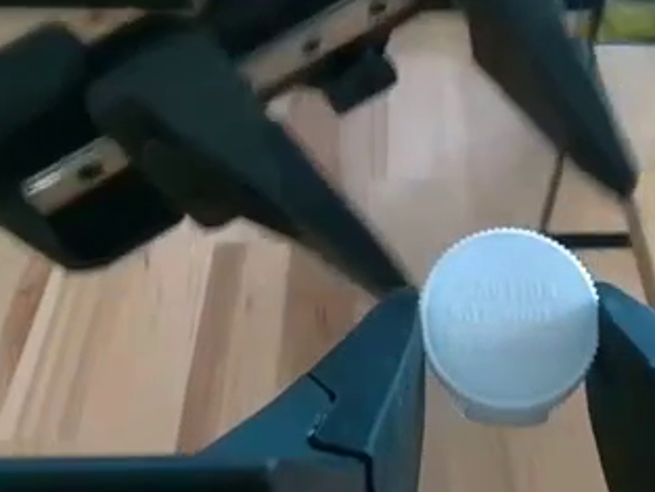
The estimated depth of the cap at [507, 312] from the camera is 4 in.
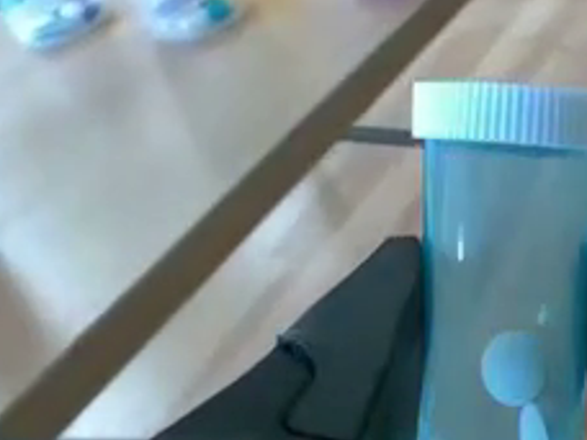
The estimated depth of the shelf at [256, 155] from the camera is 7 in.
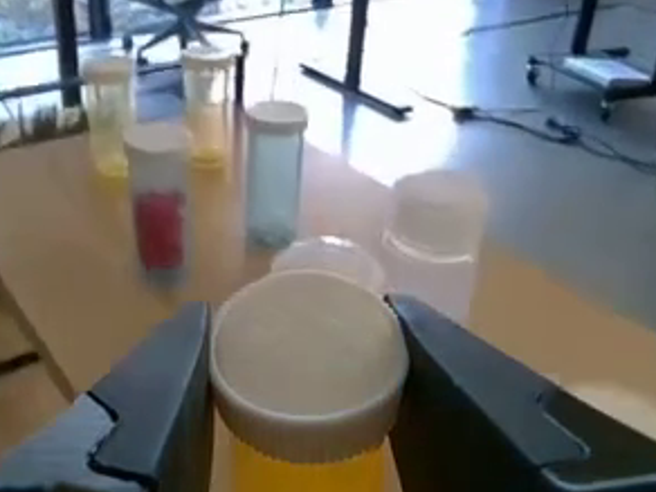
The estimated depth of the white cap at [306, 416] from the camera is 3 in.
